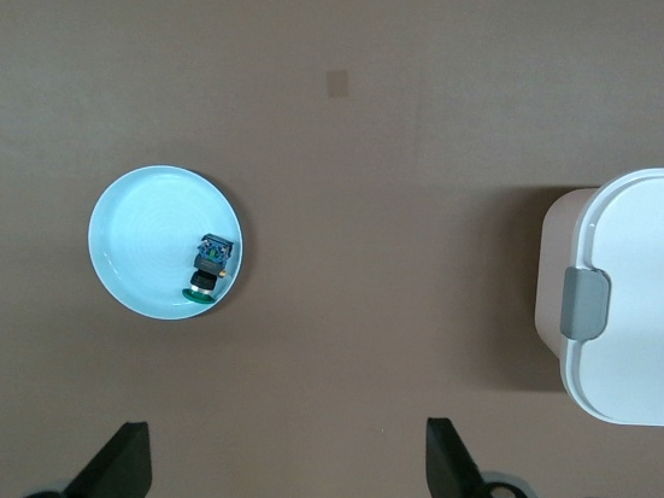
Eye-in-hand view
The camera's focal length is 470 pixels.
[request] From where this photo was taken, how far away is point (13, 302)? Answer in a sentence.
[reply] Point (13, 302) has a depth from the camera of 58.1 cm.
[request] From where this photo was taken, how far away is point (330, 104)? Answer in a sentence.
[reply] Point (330, 104) has a depth from the camera of 53.9 cm.
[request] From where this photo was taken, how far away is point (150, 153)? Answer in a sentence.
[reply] Point (150, 153) has a depth from the camera of 55.0 cm.
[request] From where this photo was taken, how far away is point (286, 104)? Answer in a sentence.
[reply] Point (286, 104) has a depth from the camera of 54.0 cm.
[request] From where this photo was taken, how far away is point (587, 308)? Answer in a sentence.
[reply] Point (587, 308) has a depth from the camera of 41.2 cm.
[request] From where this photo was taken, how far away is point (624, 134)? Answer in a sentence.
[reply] Point (624, 134) has a depth from the camera of 54.2 cm.
